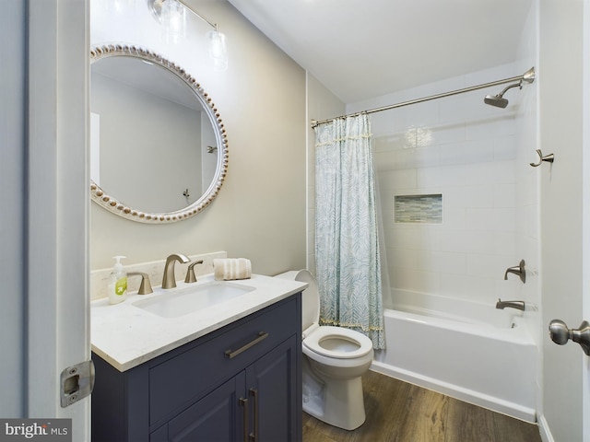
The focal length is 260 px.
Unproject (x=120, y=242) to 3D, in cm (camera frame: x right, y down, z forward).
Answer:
(-72, 9, 108)

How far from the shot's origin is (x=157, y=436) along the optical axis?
655 mm

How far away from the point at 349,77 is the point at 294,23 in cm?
80

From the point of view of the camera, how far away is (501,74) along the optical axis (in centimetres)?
214

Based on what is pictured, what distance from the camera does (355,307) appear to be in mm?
1969

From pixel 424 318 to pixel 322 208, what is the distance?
1.12 meters

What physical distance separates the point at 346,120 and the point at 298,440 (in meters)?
2.03

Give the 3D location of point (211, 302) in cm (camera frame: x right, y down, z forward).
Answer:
(-39, 38, 121)

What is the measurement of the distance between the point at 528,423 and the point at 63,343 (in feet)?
7.38

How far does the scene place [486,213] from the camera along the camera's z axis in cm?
221

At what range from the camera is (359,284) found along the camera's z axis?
1.96 metres

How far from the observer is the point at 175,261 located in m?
1.19

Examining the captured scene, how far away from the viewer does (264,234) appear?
177cm

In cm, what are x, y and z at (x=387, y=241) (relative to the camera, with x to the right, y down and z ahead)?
(96, 21, 269)

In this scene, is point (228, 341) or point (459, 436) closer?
point (228, 341)

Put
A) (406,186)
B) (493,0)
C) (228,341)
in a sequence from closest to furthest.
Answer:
(228,341) → (493,0) → (406,186)

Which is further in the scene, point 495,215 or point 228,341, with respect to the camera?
point 495,215

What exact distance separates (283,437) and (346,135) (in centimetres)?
190

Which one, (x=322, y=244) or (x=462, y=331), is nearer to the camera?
(x=462, y=331)

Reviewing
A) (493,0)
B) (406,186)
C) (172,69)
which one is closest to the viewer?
(172,69)

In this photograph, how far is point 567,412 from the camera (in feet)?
3.30

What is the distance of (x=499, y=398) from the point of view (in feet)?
5.26

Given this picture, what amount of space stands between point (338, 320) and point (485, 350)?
0.95 m
